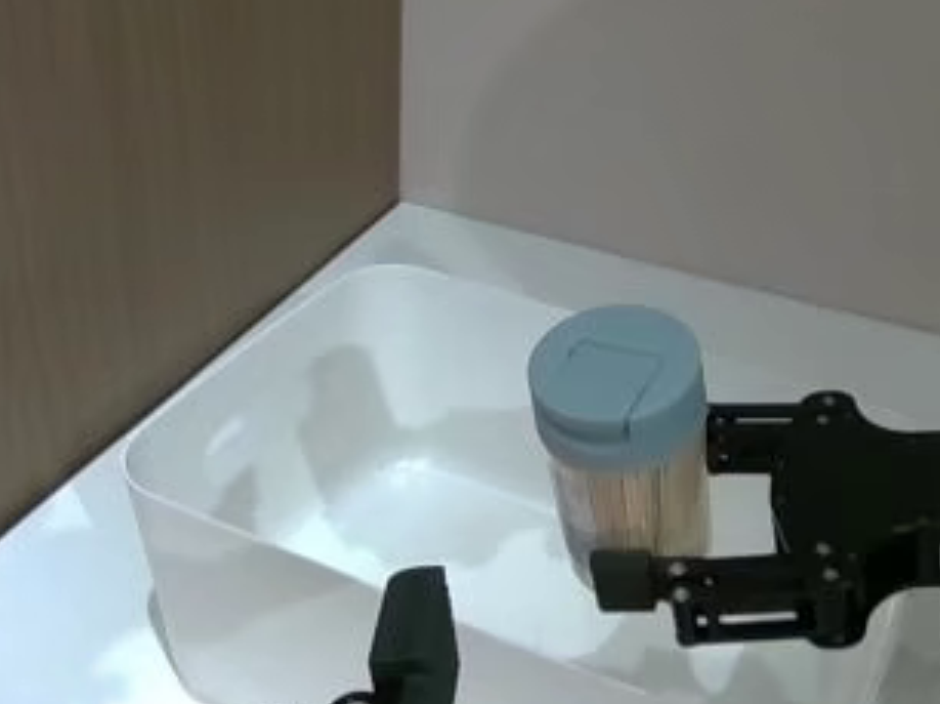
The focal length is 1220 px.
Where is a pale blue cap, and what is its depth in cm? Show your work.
Position in the image: (615, 376)
Opposite edges: (533, 395), (701, 381)
Apparent span = sqrt((701 - 533)^2 + (395 - 381)^2) = 169 px
Actual span ≈ 4.9 cm
Distance = focal length * actual span / apparent span = 1220 * 4.9 / 169 = 35.4 cm
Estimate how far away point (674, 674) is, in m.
0.550
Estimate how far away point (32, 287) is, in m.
0.561
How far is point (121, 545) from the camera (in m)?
0.583
